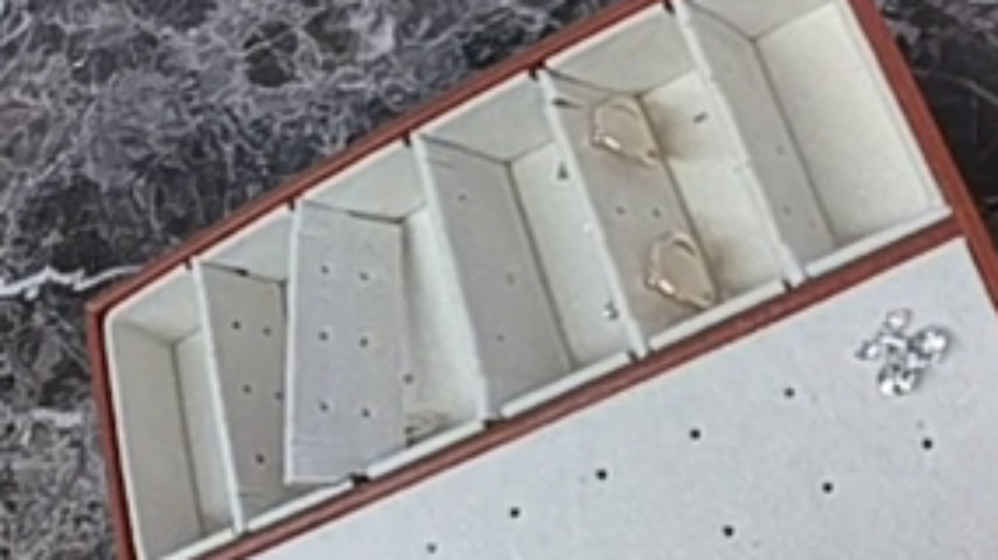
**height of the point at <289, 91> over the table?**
around 0.0 inches

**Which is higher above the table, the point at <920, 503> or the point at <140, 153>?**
the point at <920, 503>

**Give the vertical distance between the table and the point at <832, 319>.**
around 0.9 inches

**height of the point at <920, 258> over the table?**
around 1.0 inches

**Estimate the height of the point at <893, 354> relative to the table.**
around 1.0 inches

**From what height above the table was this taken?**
around 6.9 inches

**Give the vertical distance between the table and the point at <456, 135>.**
around 0.7 inches

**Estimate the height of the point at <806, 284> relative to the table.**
around 0.9 inches

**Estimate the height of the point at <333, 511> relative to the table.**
around 0.9 inches

